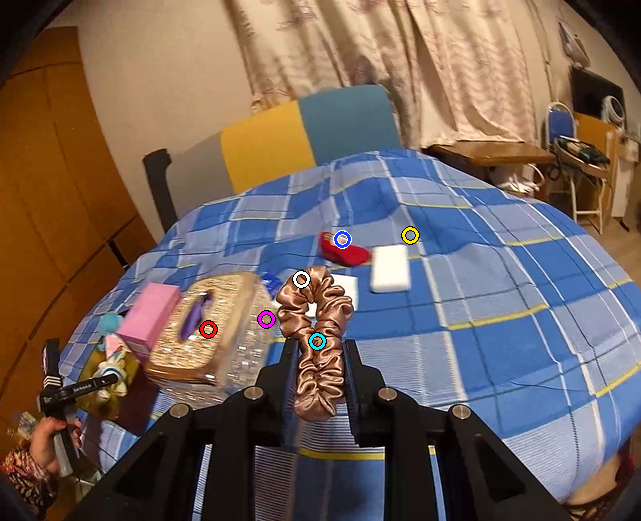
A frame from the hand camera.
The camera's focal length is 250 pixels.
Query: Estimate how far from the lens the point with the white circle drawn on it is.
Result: 5.3 inches
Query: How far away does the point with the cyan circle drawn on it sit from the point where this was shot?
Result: 4.5 inches
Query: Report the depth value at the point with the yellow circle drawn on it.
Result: 18.0 inches
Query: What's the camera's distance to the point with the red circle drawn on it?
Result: 9.6 inches
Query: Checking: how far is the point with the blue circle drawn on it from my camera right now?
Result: 17.4 inches
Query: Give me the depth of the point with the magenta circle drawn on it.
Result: 12.7 inches
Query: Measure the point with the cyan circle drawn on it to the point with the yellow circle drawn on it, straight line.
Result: 15.9 inches
